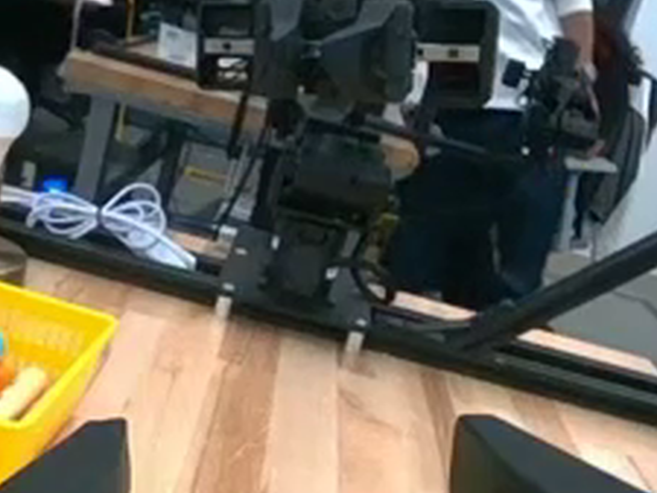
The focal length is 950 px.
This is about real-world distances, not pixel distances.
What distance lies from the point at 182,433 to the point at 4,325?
0.396ft

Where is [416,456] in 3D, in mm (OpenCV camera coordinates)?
(54, 134, 606)

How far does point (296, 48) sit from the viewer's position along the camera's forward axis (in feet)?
1.868

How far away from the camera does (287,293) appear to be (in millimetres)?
766

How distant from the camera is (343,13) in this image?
583 millimetres

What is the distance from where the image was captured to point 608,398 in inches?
30.96

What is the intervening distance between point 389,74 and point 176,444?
0.818 ft

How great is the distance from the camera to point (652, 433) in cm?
76.9

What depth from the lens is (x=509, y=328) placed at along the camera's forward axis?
2.540 ft

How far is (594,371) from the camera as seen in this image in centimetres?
82.2

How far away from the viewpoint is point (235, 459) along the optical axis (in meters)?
0.531

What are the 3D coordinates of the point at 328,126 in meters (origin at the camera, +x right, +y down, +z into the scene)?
(-0.003, -0.091, 0.741)

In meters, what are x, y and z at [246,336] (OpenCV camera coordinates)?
(-0.064, 0.070, 0.720)

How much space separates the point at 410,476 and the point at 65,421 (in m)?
0.210

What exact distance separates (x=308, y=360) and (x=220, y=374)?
0.091m

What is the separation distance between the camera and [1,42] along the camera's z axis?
458.6 centimetres
